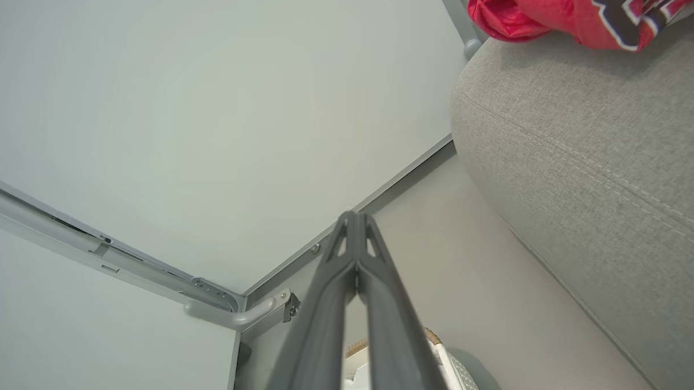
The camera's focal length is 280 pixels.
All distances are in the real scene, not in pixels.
distance the spot at (647,287) to the spot at (262,256):
827 mm
the spot at (531,271) depth estimate:
477 mm
distance from camera to the spot at (262,256):
851 mm
distance camera to the spot at (110,175):
635 mm
